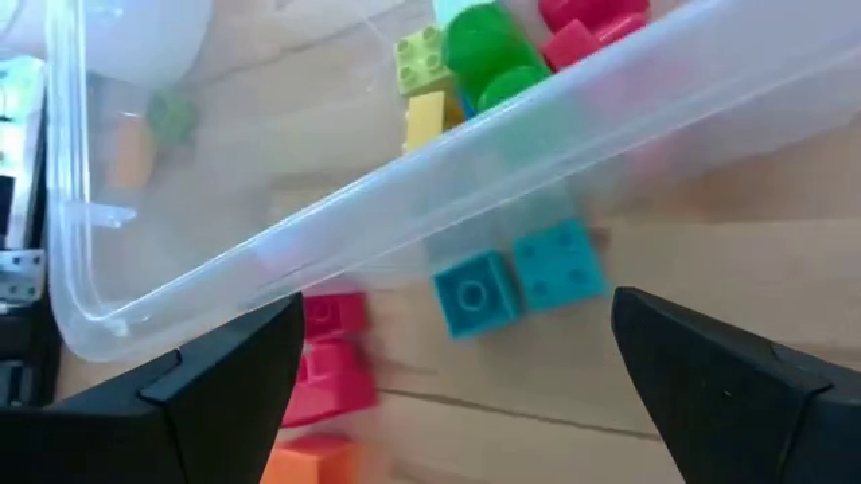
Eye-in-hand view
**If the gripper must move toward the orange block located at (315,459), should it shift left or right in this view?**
Left

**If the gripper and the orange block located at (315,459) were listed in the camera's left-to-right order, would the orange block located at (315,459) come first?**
Yes

